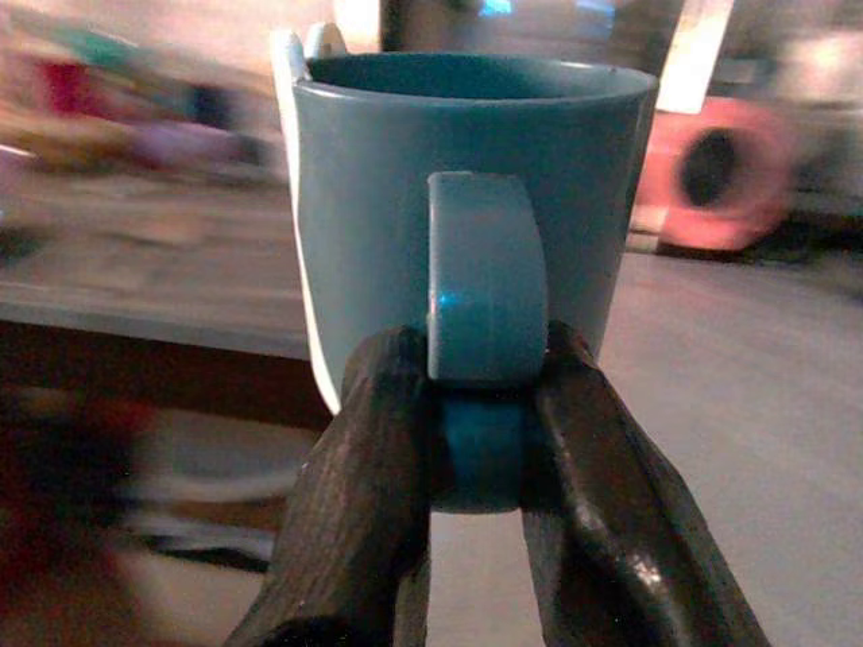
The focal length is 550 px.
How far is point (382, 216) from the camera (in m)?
0.10
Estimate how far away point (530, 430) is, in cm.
7.4
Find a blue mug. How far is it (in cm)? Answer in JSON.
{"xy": [463, 182], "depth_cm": 8.6}
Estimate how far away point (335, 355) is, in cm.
12.1
